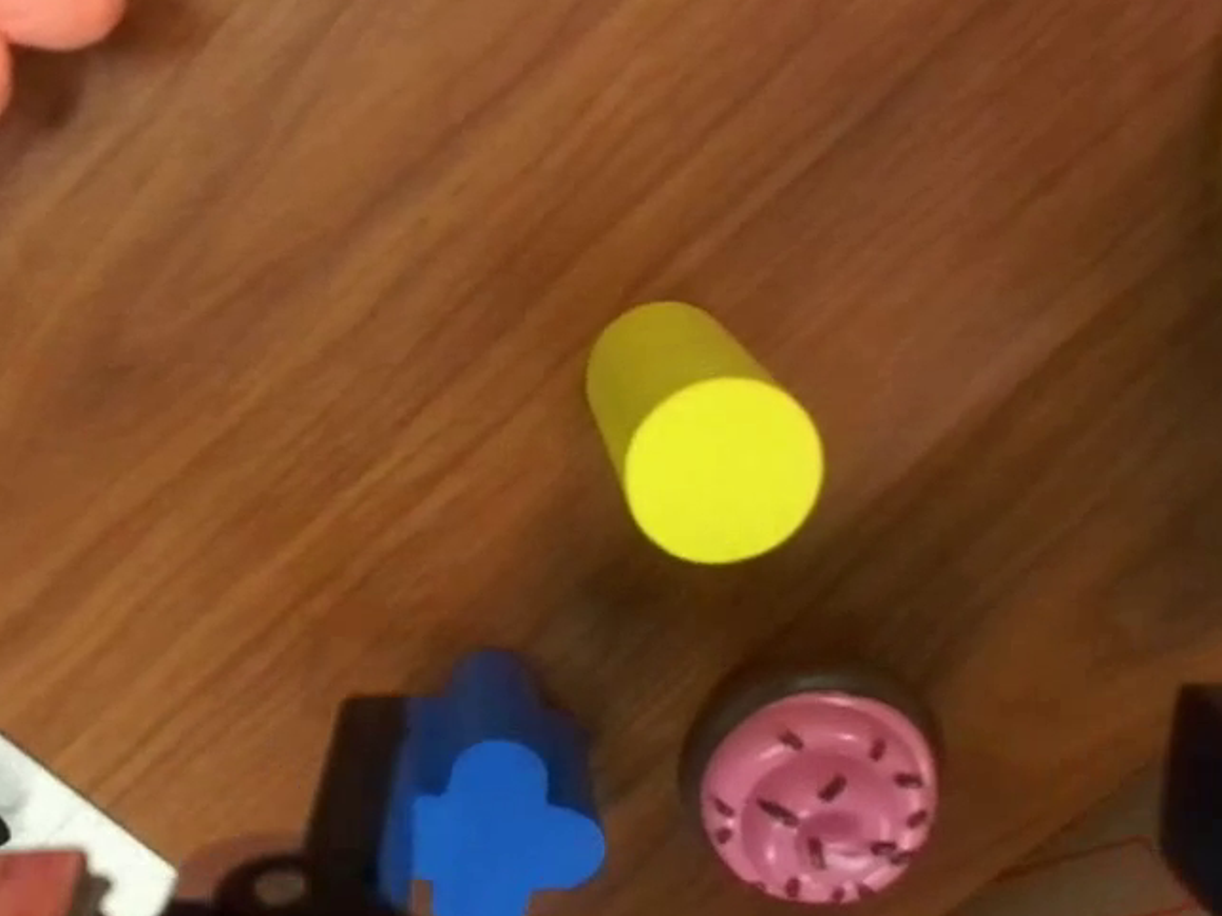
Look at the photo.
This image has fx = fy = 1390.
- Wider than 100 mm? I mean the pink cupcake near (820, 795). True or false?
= False
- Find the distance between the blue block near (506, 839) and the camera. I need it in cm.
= 25.6
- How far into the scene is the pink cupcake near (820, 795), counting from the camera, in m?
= 0.247
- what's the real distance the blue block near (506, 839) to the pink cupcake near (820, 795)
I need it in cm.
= 5.7
